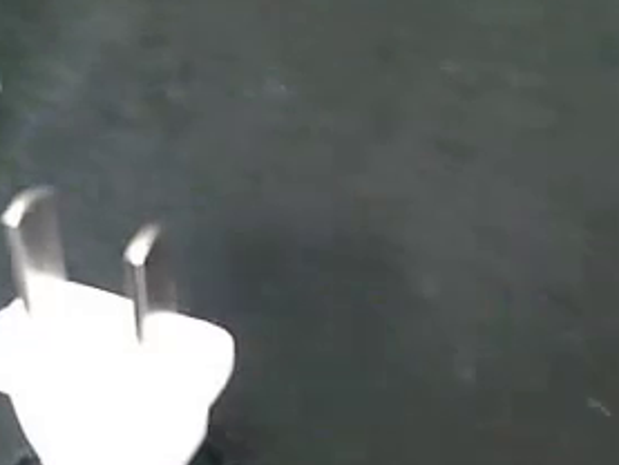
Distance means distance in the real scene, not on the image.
A straight line from point (255, 97) to point (394, 262) would be 1.1 inches long.
Point (468, 211) and point (378, 235) are 0.5 inches apart.
Measured from the camera, point (468, 211) is 5.4 inches away.
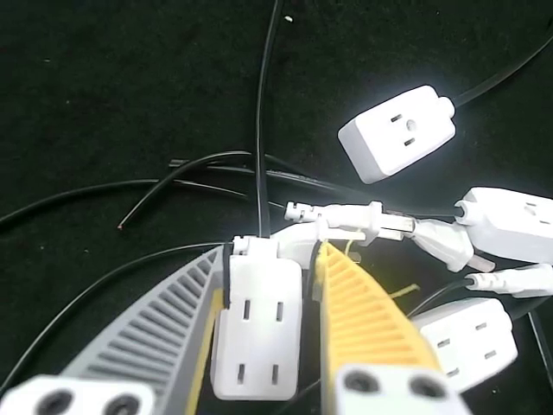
A straight line from point (173, 185) to the white socket located at (256, 328) would be 2.6 inches long.
Point (52, 176) and point (212, 107) are 2.7 inches apart.
Measured from the camera, the white socket located at (256, 328) is 5.3 inches away.
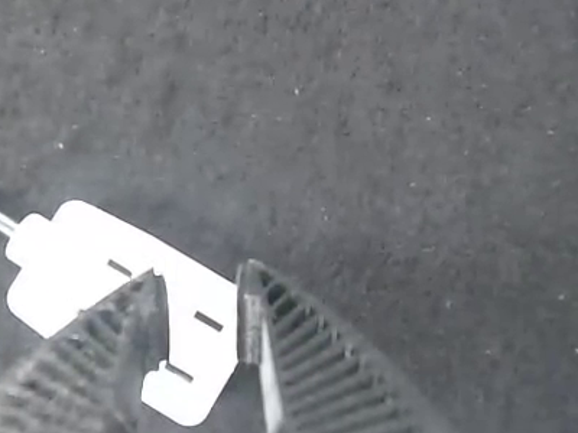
A straight line from the flat socket located at (77, 263) to point (544, 355) would be 4.1 inches long.
Point (411, 321) and point (445, 33) are 2.7 inches apart.
Measured from the camera, point (309, 328) is 4.4 inches away.
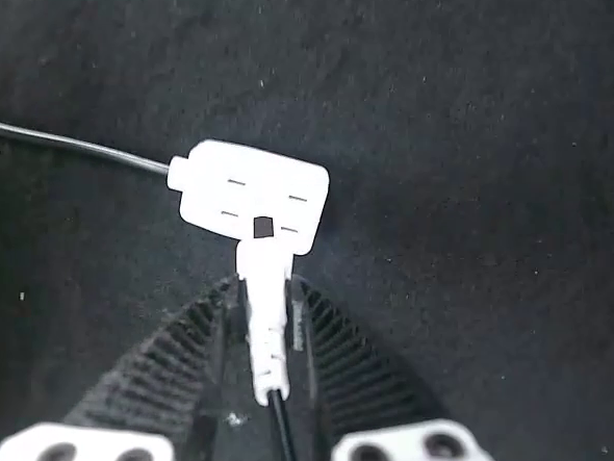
A straight line from the black table located at (485, 141) to the white plug located at (265, 286) would be 4.0 inches long.
The white socket located at (254, 198) and point (560, 352) are 5.6 inches apart.
Measured from the camera, the black table located at (485, 141) is 6.9 inches away.
